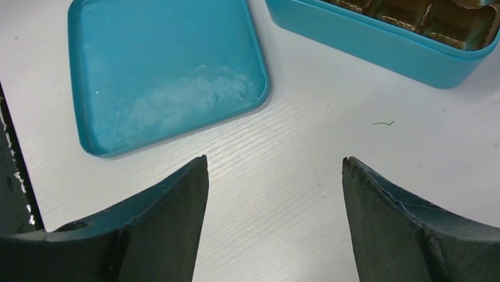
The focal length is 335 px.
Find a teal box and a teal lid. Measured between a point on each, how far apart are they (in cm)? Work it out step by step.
Teal box: pixel (384, 38), depth ≈ 24.1 cm
Teal lid: pixel (161, 54), depth ≈ 32.4 cm
Offset across the image ≈ 19.1 cm
Depth offset = 32.4 − 24.1 = 8.3 cm
Total distance = √(offset across the image² + depth offset²) = √(19.1² + 8.3²) = 20.8 cm
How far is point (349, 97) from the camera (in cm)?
28.2
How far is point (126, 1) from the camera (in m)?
0.349
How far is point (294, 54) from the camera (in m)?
0.301
